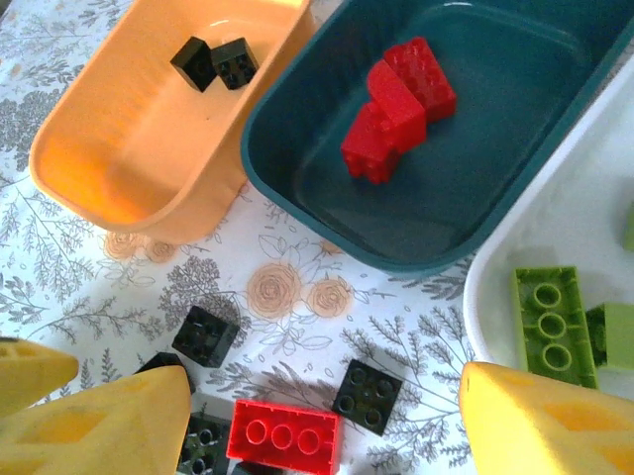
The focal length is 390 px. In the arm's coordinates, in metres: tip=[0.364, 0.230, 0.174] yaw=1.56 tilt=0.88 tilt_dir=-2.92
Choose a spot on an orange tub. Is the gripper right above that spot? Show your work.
Orange tub: pixel (119, 168)
Spot straight below the gripper: (388, 394)
Gap right in the image: about -0.228 m
Gap up in the image: about 0.195 m
Image right, in the arm's axes = (cos(yaw), sin(yaw)) = (cos(1.56), sin(1.56)) = (0.011, 1.000)
Image up, in the arm's axes = (-sin(yaw), cos(yaw)) = (-1.000, 0.011)
Move = gap right * image right + gap up * image up = -0.228 * (0.011, 1.000) + 0.195 * (-1.000, 0.011) = (-0.198, -0.226) m
Target = tip + move = (0.364, 0.230) + (-0.198, -0.226) = (0.166, 0.004) m
Length of the move = sqrt((-0.198)^2 + (-0.226)^2) = 0.300 m
Lined up (within 0.02 m)? 0.300 >= 0.02, so no
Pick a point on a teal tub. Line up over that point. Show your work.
Teal tub: pixel (515, 148)
Spot straight below the gripper: (388, 394)
Gap right in the image: about 0.097 m
Gap up in the image: about 0.153 m
Image right, in the arm's axes = (cos(yaw), sin(yaw)) = (cos(1.56), sin(1.56)) = (0.011, 1.000)
Image up, in the arm's axes = (-sin(yaw), cos(yaw)) = (-1.000, 0.011)
Move = gap right * image right + gap up * image up = 0.097 * (0.011, 1.000) + 0.153 * (-1.000, 0.011) = (-0.152, 0.099) m
Target = tip + move = (0.364, 0.230) + (-0.152, 0.099) = (0.212, 0.329) m
Length of the move = sqrt((-0.152)^2 + 0.099^2) = 0.181 m
Lined up before the move (within 0.02 m)? 0.181 >= 0.02, so no
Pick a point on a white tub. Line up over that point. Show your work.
White tub: pixel (555, 218)
Spot straight below the gripper: (388, 394)
Gap right in the image: about 0.109 m
Gap up in the image: about 0.099 m
Image right, in the arm's axes = (cos(yaw), sin(yaw)) = (cos(1.56), sin(1.56)) = (0.011, 1.000)
Image up, in the arm's axes = (-sin(yaw), cos(yaw)) = (-1.000, 0.011)
Move = gap right * image right + gap up * image up = 0.109 * (0.011, 1.000) + 0.099 * (-1.000, 0.011) = (-0.098, 0.110) m
Target = tip + move = (0.364, 0.230) + (-0.098, 0.110) = (0.266, 0.340) m
Length of the move = sqrt((-0.098)^2 + 0.110^2) = 0.147 m
Lined up before the move (within 0.02 m)? 0.147 >= 0.02, so no
